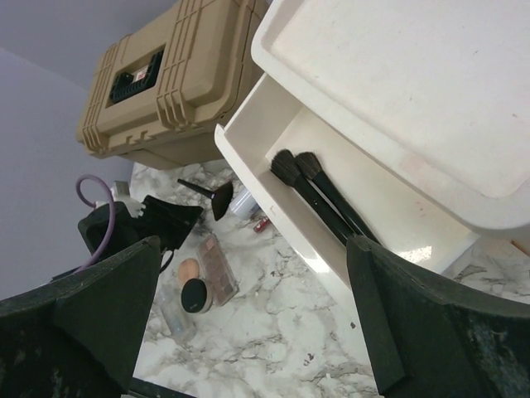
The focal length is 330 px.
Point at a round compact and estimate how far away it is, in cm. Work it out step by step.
Pixel: (195, 296)
Endpoints: (197, 279), (197, 313)
Size in pixels = 313 − 279 = 34 px
True size ≈ 6.0 cm
Distance from the camera = focal length × true size / size in pixels = 330 × 6.0 / 34 = 58.2 cm
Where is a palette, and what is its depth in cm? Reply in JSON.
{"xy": [216, 269], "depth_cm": 60.4}
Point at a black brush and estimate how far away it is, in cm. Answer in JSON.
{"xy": [284, 167], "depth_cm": 33.7}
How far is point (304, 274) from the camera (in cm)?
49.4
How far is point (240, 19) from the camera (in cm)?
44.7
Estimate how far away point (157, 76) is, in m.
0.512
